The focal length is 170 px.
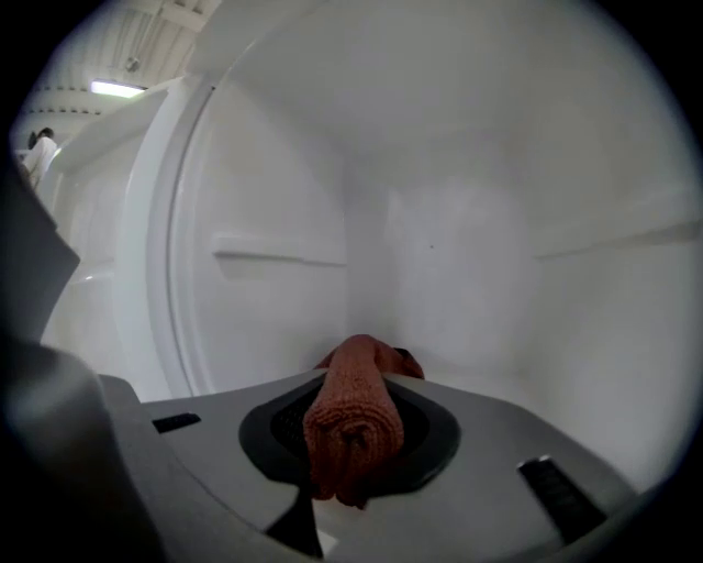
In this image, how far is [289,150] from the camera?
0.424 feet

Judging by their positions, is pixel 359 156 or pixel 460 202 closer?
pixel 460 202

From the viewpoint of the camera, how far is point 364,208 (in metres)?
0.179

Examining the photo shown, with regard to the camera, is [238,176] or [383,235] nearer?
[238,176]

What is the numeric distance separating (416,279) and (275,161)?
0.564ft

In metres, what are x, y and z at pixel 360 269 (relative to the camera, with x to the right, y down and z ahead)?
(0.008, -0.012, 0.184)

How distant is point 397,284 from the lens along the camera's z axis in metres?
0.167

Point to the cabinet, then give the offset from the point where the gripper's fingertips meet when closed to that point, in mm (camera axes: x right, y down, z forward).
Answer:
[372,252], offset (28, -84, 71)

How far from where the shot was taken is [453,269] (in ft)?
0.463

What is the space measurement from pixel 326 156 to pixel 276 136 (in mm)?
67

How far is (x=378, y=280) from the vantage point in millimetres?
175

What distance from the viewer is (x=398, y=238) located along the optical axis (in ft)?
0.539

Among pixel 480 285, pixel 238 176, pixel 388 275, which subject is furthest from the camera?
pixel 388 275

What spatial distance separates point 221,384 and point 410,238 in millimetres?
206

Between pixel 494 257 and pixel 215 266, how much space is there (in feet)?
0.723

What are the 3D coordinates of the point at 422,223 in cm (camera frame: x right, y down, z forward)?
(6.8, -5.7, 15.2)

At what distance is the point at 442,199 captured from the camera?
0.141 m

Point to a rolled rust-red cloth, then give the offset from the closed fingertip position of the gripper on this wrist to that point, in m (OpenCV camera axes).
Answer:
[355, 414], offset (0.008, -0.003, -0.054)

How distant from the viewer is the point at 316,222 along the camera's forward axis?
0.165m
